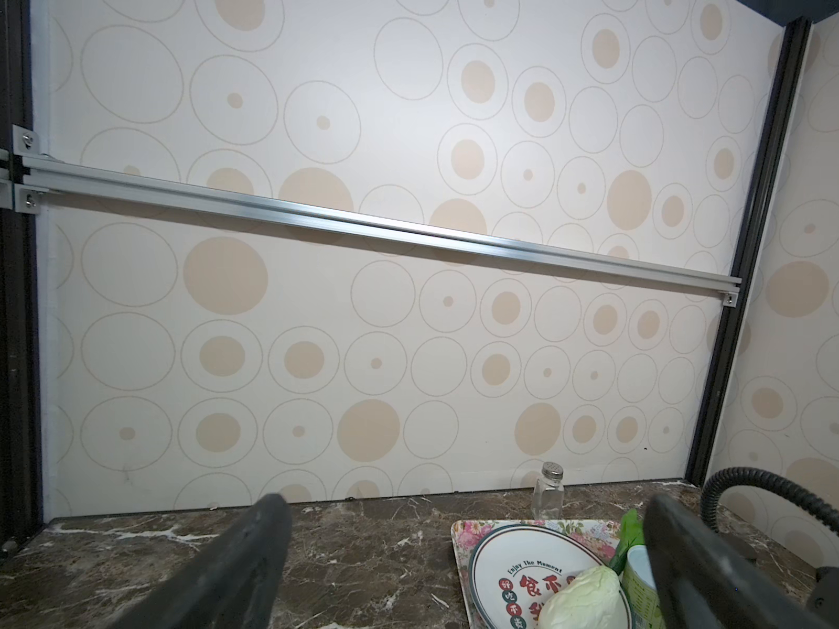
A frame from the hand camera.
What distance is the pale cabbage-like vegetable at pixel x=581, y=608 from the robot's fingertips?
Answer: 39.9 cm
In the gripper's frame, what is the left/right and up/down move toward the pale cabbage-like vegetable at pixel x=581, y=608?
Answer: right by 12.7 cm, then down by 35.0 cm
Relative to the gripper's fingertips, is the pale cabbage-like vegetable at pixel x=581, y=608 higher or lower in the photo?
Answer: lower
